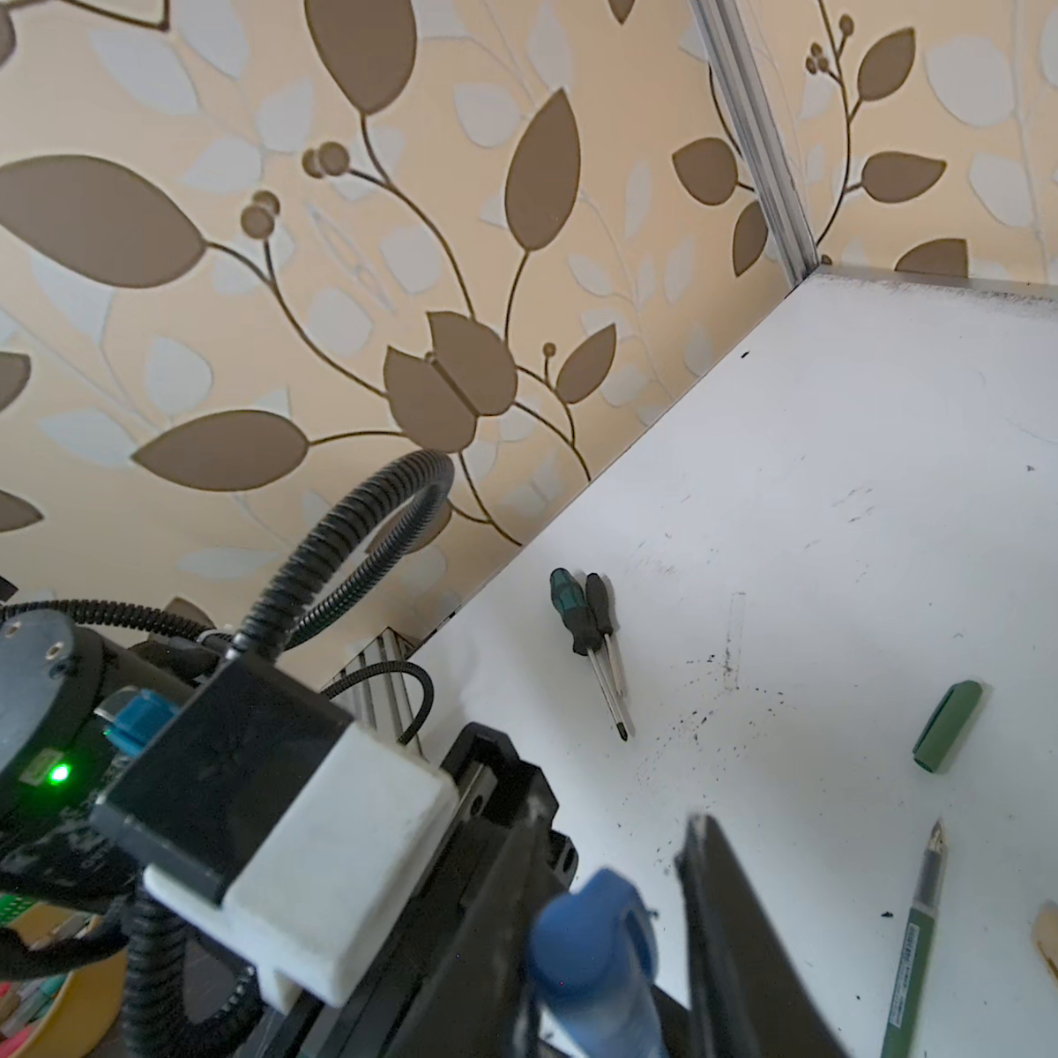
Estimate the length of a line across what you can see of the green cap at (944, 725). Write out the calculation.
Actual size ≈ 5.9 cm
Endpoints: (921, 766), (971, 680)
Size in pixels = √((971 − 921)² + (766 − 680)²) = 99 px
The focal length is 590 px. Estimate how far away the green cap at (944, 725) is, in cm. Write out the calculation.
Distance from the camera = focal length × actual size ÷ size in pixels = 590 × 5.9 ÷ 99 = 35.2 cm
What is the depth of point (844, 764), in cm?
38.1
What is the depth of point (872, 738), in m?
0.382
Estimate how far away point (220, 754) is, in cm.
9.6
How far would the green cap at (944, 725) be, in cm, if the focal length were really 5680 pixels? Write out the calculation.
Distance from the camera = focal length × actual size ÷ size in pixels = 5680 × 5.9 ÷ 99 = 338.5 cm
